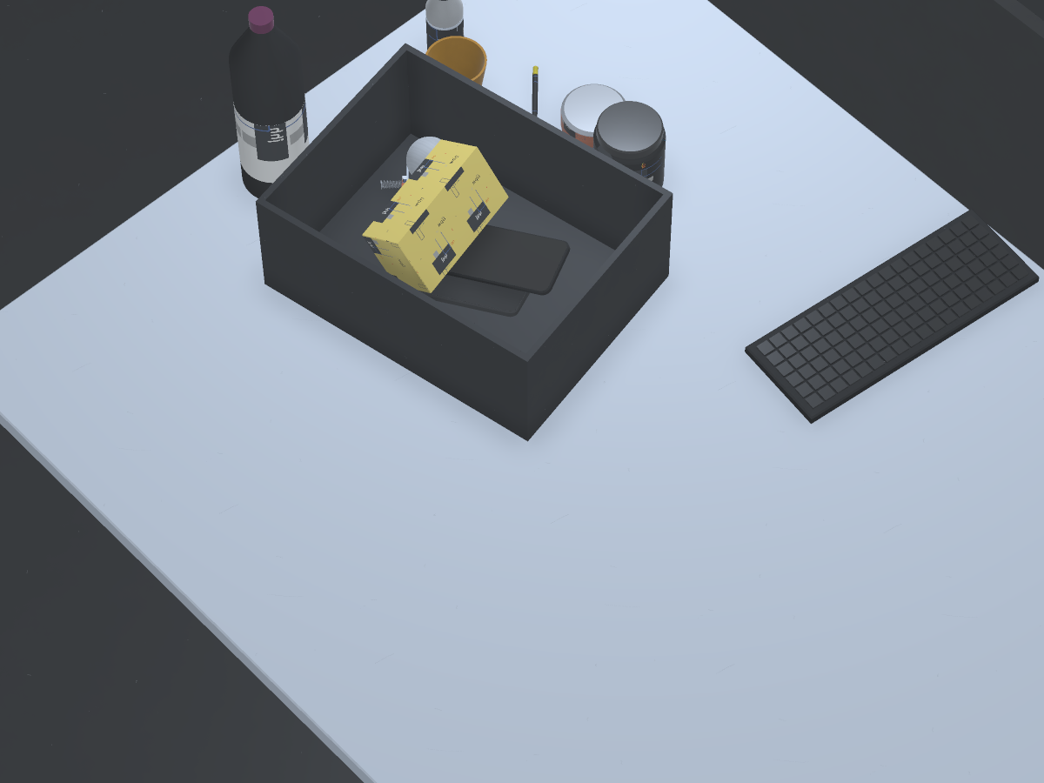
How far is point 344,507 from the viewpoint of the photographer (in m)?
4.18

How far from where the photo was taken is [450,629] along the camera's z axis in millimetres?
4090

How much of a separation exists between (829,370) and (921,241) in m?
0.23

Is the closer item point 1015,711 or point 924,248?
point 1015,711

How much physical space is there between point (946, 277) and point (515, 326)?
53.5 cm

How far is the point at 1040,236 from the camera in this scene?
14.613 feet

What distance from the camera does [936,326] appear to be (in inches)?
169.42

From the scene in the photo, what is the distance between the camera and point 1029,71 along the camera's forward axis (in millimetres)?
4252

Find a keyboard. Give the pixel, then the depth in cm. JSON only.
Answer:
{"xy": [891, 315], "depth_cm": 431.3}

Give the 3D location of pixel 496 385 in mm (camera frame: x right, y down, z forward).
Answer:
(-30, -7, 4181)

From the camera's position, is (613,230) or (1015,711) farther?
(613,230)

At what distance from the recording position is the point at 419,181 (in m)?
4.20

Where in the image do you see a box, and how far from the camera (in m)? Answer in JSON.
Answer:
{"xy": [436, 215], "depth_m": 4.168}

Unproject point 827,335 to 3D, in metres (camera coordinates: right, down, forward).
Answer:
(0.372, -0.068, 4.297)

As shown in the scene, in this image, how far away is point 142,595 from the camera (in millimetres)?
5086

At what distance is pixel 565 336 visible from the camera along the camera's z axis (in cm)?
415.7

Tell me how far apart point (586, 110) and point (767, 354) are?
42.2cm

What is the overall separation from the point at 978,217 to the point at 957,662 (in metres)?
0.63
